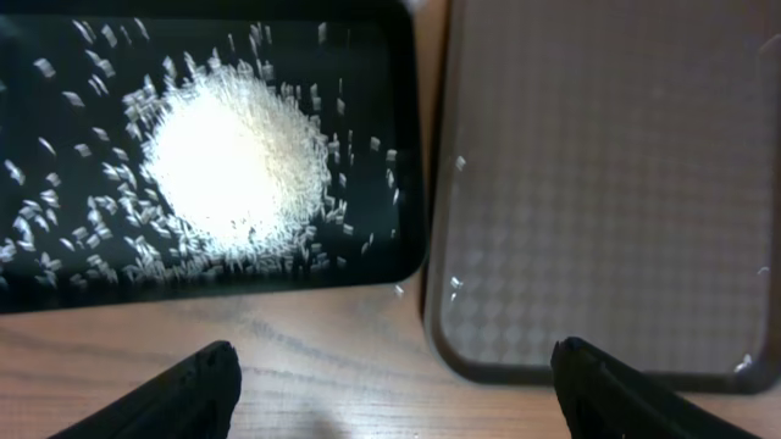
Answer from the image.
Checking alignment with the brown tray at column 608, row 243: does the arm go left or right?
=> That's right.
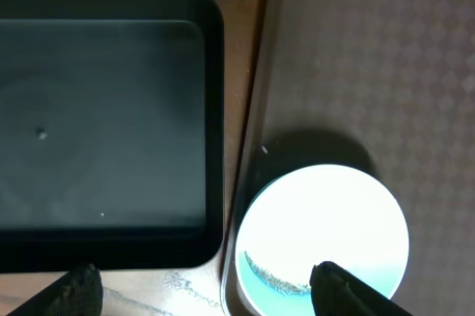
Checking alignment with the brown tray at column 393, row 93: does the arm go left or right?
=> That's right.
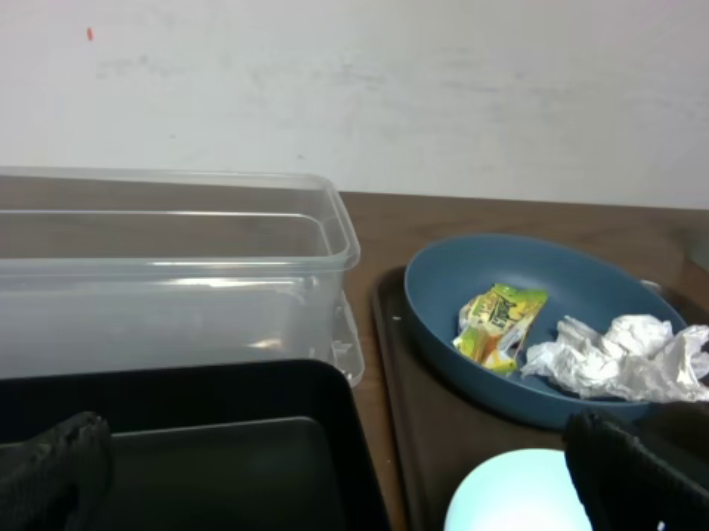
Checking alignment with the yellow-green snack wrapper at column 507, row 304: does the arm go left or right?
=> That's right.
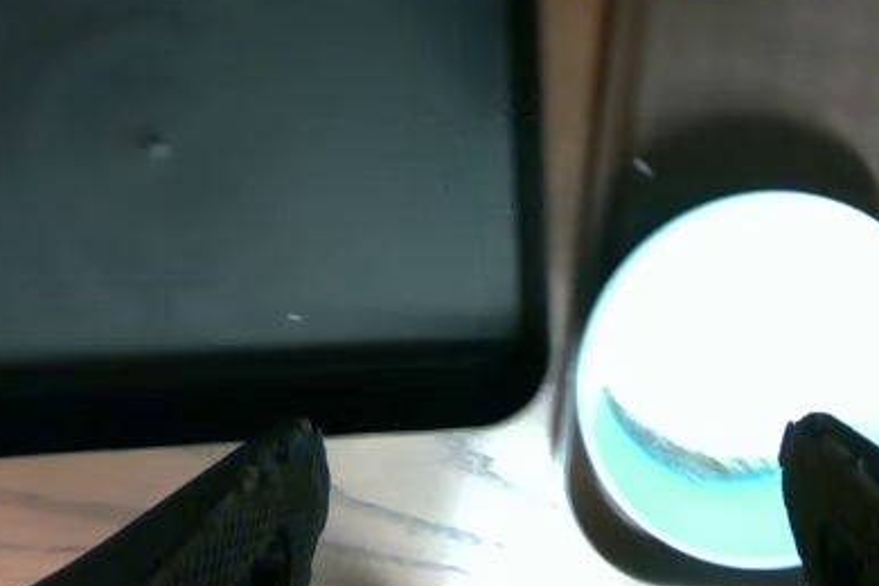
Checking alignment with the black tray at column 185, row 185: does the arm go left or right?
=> That's left.
